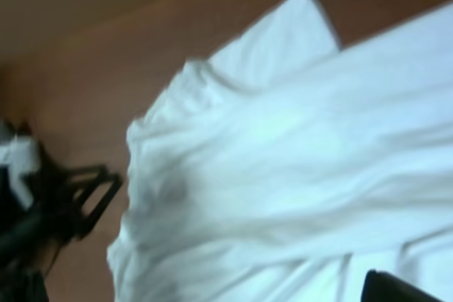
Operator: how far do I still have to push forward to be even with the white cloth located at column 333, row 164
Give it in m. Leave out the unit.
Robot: 0.248
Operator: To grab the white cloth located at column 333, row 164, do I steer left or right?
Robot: right
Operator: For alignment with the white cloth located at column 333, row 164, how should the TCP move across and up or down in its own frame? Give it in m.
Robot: right by 0.131, then down by 0.080
